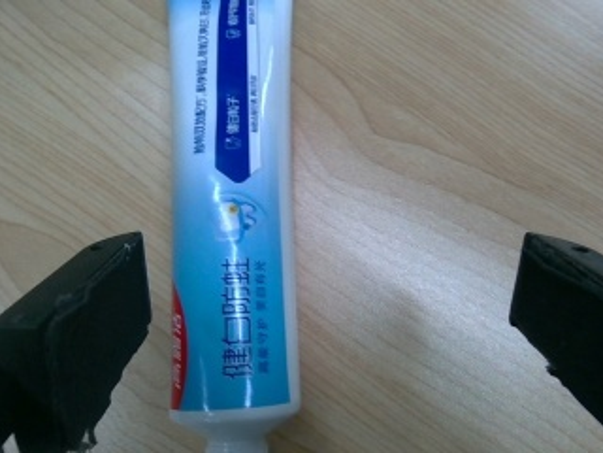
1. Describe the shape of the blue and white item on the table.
It is a long, flattened tube with a narrower cap at one end.
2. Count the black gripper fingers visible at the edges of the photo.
There are two black gripper fingers visible.
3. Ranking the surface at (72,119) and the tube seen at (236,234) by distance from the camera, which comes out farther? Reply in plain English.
The more distant is the surface at (72,119).
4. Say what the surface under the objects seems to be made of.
The surface seems to be made of wood or a wood-look laminate.
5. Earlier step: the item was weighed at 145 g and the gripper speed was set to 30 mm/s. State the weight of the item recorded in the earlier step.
The item was weighed at 145 g.
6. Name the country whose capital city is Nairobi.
Nairobi is the capital of Kenya.
